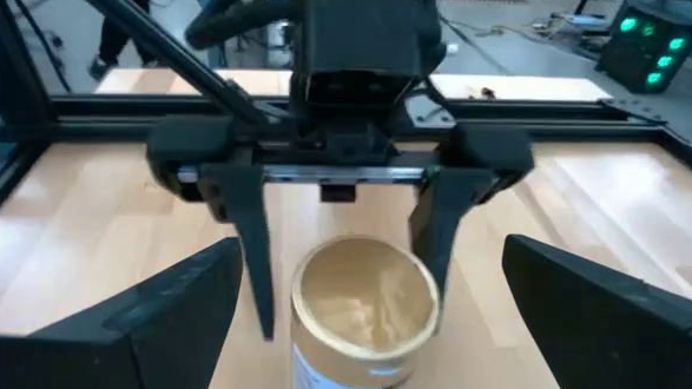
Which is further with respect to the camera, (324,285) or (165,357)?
(324,285)

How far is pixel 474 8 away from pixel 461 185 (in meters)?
4.38

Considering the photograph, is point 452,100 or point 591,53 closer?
point 452,100

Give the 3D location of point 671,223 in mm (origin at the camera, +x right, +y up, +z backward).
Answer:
(315, -28, -377)

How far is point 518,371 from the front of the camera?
0.814 ft

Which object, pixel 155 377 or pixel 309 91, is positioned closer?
pixel 155 377

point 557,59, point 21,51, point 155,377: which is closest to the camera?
point 155,377

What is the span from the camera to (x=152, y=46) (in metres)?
0.34

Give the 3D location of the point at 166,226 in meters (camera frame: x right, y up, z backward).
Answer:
(-0.149, -0.027, -0.311)

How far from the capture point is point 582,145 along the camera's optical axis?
0.48 m

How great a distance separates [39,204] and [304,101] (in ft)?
0.92

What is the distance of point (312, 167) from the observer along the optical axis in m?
0.20

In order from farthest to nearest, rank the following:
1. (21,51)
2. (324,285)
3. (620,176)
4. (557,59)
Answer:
(557,59) → (620,176) → (21,51) → (324,285)

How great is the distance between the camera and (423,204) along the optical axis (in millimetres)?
199

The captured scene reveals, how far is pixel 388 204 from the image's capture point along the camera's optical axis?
14.15 inches

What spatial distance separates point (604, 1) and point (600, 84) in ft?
5.90

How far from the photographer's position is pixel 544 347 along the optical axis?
0.09 m

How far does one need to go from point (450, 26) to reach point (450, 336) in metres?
3.61

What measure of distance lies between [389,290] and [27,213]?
0.32m

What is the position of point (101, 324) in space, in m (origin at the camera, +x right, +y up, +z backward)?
(-0.038, -0.020, -0.058)

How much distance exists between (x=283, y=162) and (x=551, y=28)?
13.547 ft

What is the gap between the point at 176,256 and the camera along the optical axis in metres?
0.29

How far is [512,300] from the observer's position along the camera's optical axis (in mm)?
290
